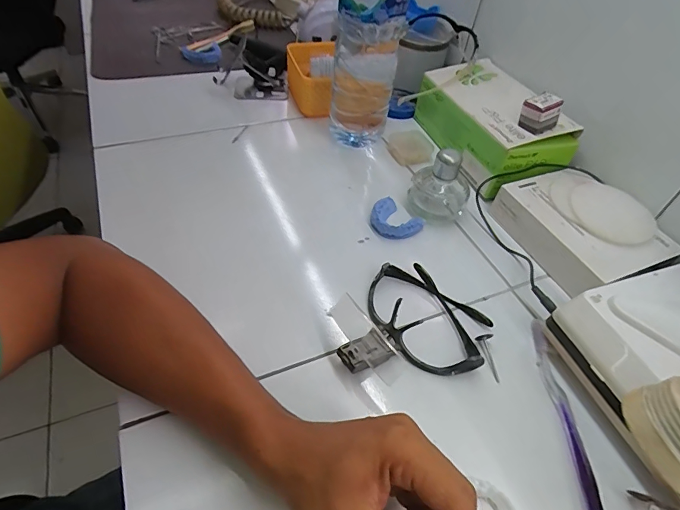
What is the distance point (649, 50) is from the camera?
72.3cm

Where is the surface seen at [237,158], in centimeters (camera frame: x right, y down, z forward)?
(-16.1, -15.2, 64.6)

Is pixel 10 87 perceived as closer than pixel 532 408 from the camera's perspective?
No

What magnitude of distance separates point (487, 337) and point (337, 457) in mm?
212

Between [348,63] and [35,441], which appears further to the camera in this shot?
[35,441]

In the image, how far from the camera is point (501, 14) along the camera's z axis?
69.0 cm

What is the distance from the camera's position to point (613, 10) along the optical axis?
2.327ft

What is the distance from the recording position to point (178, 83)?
74.5 centimetres

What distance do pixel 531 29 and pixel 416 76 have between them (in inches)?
8.58

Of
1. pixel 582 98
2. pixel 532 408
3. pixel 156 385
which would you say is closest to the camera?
pixel 156 385

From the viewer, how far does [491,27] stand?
0.70 meters

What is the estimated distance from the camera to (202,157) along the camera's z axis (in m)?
0.64

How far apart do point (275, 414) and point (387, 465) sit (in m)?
0.09

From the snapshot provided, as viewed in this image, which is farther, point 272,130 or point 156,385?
point 272,130

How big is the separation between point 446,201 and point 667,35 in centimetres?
58.9

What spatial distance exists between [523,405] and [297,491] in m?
0.22

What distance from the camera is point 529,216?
0.49 m

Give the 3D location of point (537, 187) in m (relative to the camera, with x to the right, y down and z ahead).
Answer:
(0.245, -0.084, 0.510)

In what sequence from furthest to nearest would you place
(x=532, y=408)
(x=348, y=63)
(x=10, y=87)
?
(x=10, y=87), (x=348, y=63), (x=532, y=408)

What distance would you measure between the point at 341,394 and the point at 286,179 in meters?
0.41

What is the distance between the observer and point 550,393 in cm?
37.2

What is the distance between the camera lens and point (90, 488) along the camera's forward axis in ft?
1.64

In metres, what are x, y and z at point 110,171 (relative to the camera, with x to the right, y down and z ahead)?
(-0.350, -0.127, 0.626)
